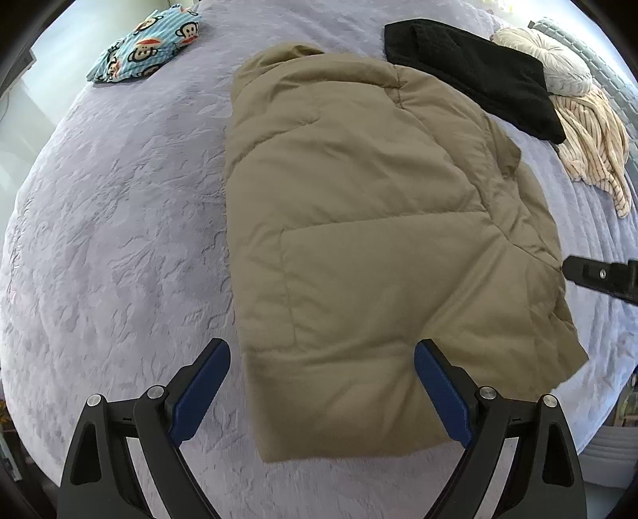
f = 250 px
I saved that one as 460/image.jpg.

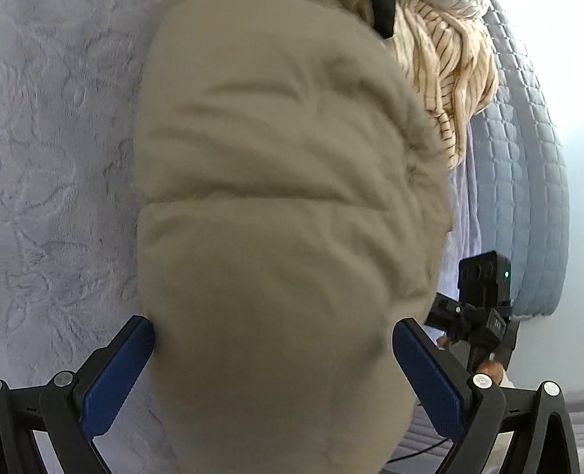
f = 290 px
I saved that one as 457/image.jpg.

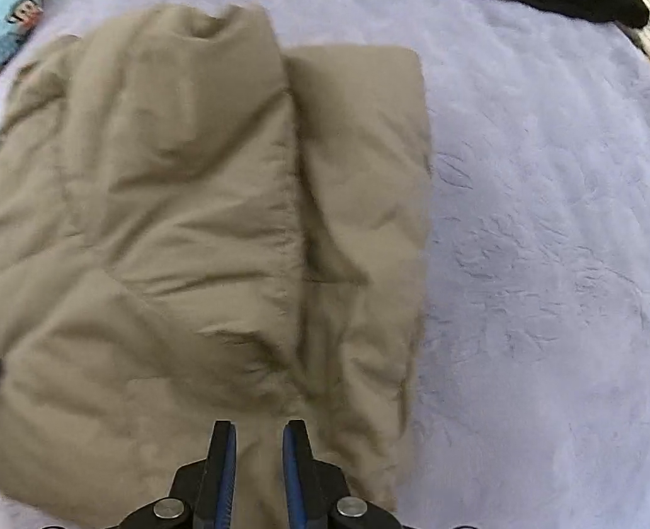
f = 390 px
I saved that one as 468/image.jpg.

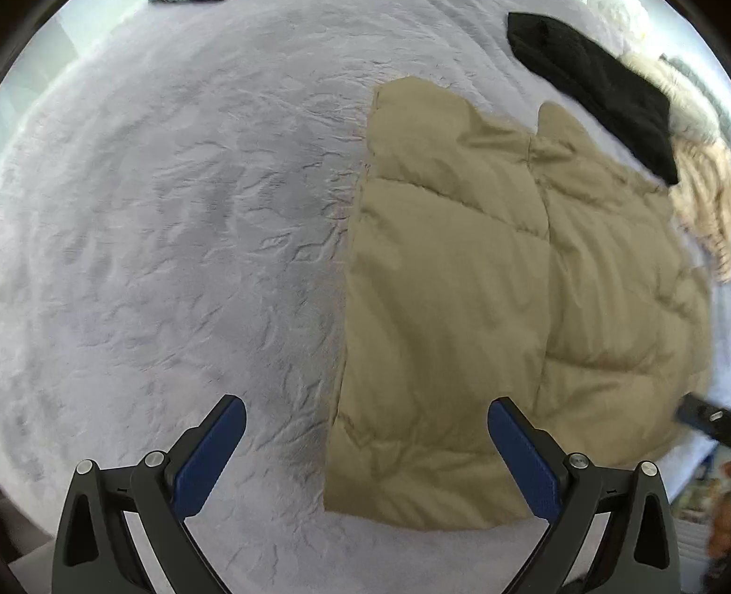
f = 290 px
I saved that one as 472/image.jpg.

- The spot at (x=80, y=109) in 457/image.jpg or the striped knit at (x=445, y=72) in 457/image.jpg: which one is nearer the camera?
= spot at (x=80, y=109) in 457/image.jpg
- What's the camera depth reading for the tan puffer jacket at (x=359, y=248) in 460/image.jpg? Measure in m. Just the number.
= 0.108
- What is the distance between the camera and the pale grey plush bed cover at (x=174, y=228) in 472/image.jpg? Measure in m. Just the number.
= 0.158
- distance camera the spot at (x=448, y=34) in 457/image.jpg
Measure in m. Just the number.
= 0.407
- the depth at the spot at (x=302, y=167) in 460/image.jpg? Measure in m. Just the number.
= 0.118
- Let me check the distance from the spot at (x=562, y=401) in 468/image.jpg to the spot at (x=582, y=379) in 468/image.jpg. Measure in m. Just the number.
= 0.019
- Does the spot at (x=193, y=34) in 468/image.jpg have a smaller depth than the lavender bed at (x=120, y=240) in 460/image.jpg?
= yes
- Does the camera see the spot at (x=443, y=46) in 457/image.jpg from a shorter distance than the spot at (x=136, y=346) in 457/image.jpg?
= no
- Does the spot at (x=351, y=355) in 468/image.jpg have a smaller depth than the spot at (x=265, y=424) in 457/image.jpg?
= no
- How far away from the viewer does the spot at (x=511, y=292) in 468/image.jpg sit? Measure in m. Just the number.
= 0.207
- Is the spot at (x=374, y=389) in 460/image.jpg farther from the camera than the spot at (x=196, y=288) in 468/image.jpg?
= no
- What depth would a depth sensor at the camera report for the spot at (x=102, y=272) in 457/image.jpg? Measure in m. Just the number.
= 0.116
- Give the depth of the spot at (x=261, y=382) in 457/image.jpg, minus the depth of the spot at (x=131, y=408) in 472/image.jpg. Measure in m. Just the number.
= -0.030
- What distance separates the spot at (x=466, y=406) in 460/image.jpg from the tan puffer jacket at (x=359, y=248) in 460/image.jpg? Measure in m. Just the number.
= 0.077
